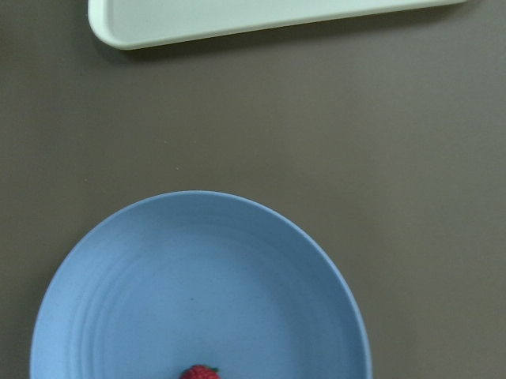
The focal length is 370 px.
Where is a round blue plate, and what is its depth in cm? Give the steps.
Pixel: (190, 278)
Edges: (50, 285), (345, 285)
Apparent span = 345 - 50 = 295 px
Physical span ≈ 19.4 cm
Distance from the camera = focal length × physical span / apparent span = 370 × 19.4 / 295 = 24.3 cm
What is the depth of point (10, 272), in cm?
28.6
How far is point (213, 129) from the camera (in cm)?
27.3
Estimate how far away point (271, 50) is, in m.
0.272
